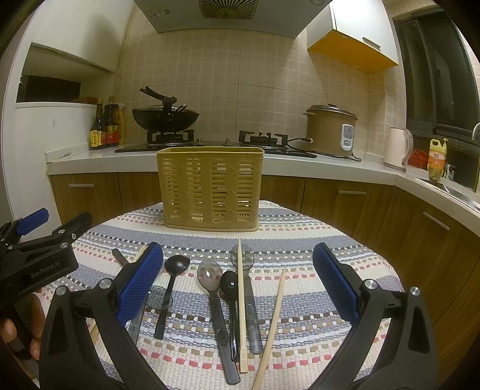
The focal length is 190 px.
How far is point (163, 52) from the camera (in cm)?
82.0
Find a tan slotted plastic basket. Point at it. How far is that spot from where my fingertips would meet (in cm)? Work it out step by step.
Where the fingertips would meet: at (240, 246), depth: about 12.9 cm
Tan slotted plastic basket: at (209, 186), depth: about 30.8 cm
Ahead = object depth - fingertip depth = 30.8 - 12.9 = 17.9 cm
Right of the fingertips: about -5.0 cm
Down from the fingertips: about -5.1 cm
Total distance = sqrt(ahead^2 + right^2 + down^2) = sqrt(17.9^2 + (-5.0)^2 + (-5.1)^2) = 19.3 cm
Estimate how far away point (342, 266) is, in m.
0.08
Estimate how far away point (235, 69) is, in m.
0.91
